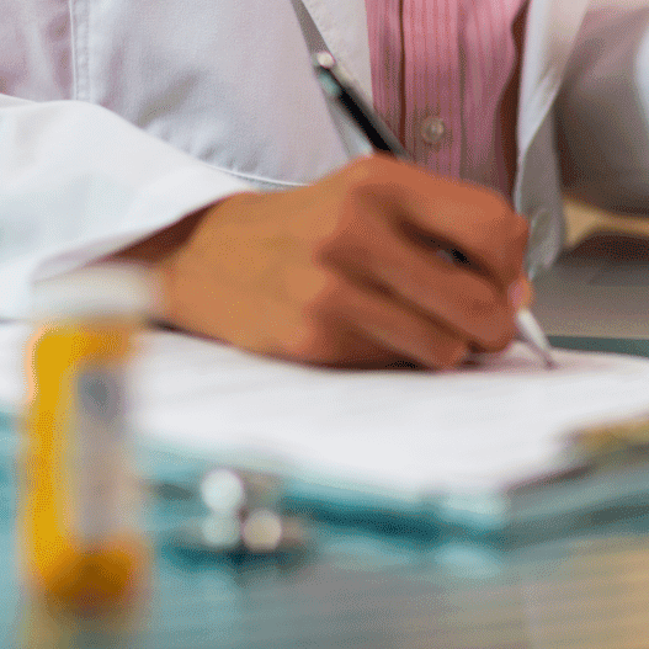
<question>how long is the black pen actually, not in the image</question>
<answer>0.14 meters</answer>
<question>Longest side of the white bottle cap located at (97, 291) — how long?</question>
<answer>0.03 meters</answer>
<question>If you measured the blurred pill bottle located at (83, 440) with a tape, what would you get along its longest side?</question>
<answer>0.08 meters</answer>
